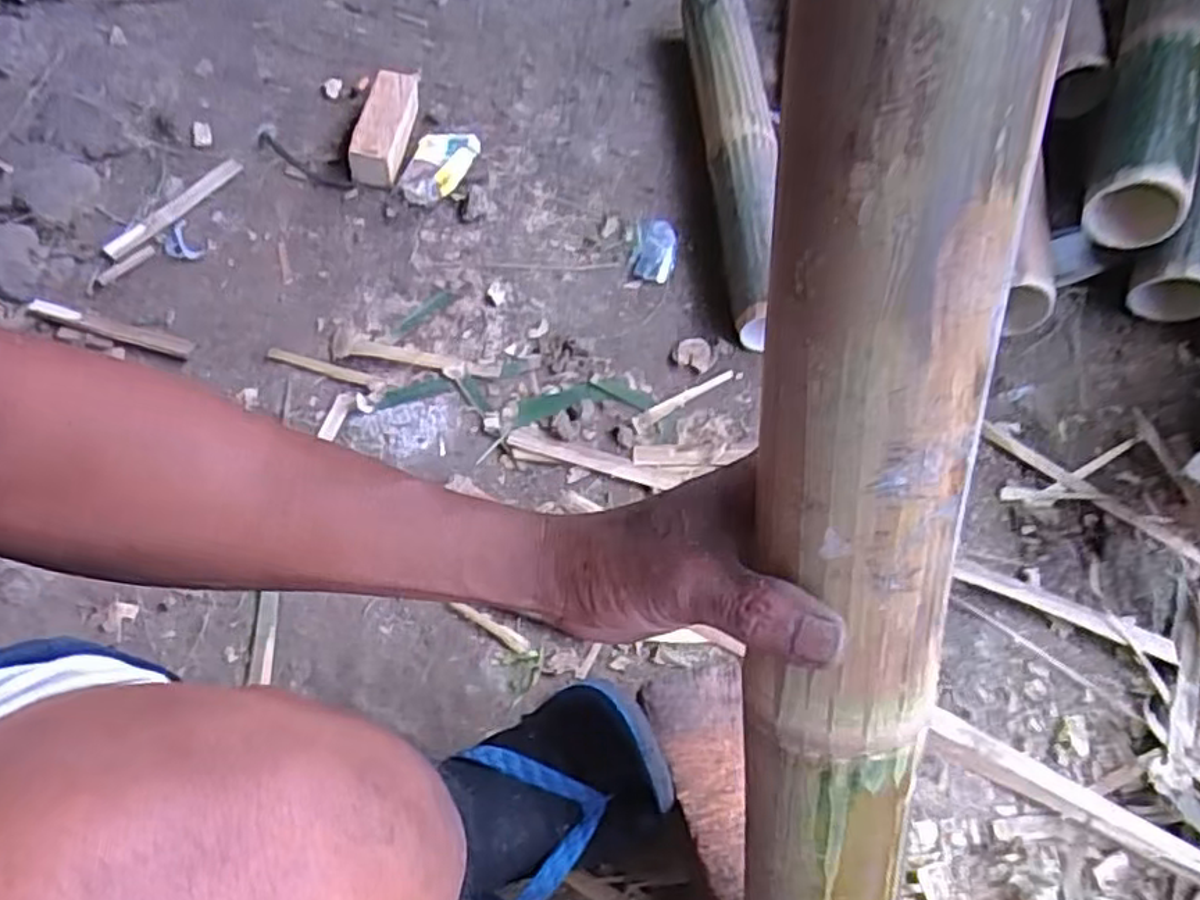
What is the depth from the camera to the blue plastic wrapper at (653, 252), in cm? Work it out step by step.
Opposite edges: (653, 218), (653, 285)
Real size parallel to the image plane ≈ 6.9 cm
Apparent size = 285 - 218 = 67 px
Focal length ≈ 830 px
Depth = focal length * real size / apparent size = 830 * 6.9 / 67 = 85.5 cm
